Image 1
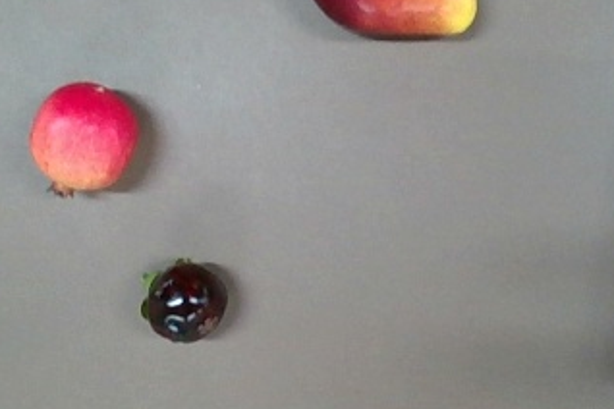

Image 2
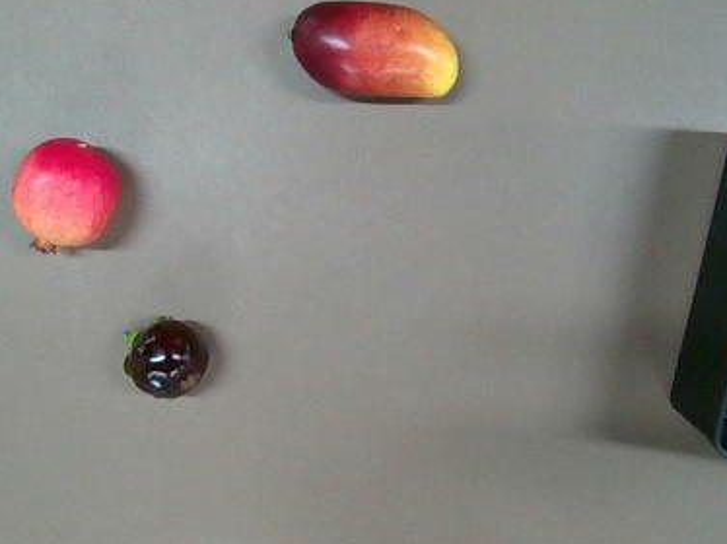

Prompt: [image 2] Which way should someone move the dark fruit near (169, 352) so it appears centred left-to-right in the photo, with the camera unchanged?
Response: right

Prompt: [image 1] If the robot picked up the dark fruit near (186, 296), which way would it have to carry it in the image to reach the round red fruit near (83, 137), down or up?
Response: up

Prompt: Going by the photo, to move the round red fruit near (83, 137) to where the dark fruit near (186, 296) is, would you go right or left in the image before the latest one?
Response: right

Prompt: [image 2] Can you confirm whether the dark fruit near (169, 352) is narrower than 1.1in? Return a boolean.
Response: false

